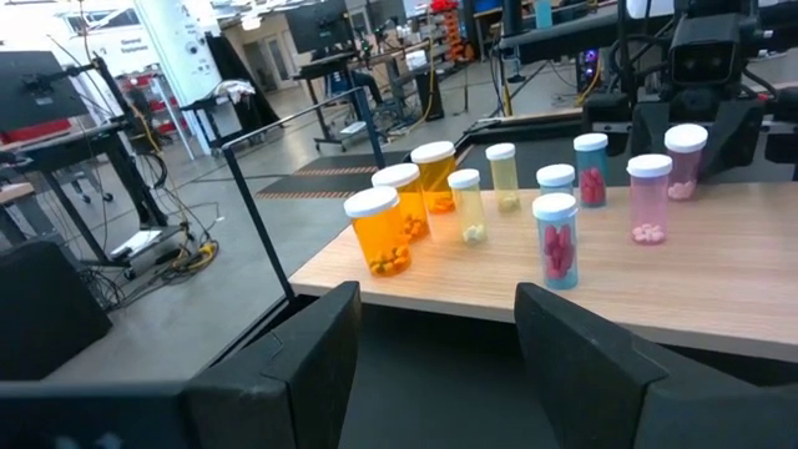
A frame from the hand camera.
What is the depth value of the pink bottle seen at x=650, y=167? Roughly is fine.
approx. 27cm
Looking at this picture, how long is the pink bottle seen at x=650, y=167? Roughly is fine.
approx. 6cm
